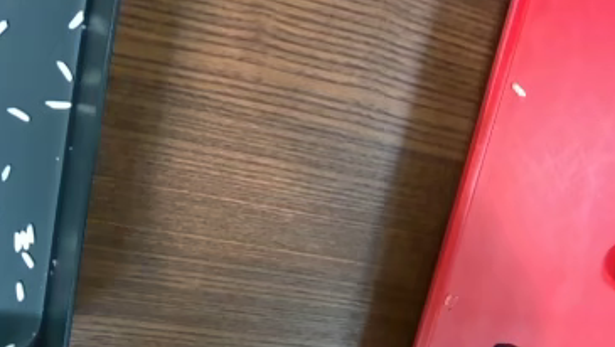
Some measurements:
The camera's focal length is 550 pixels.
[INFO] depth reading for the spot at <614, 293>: 24.7 cm
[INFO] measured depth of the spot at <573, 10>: 20.7 cm
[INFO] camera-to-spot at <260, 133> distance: 18.3 cm
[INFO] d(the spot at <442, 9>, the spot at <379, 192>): 6.6 cm
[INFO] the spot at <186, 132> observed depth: 17.4 cm
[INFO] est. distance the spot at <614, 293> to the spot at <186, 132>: 19.1 cm
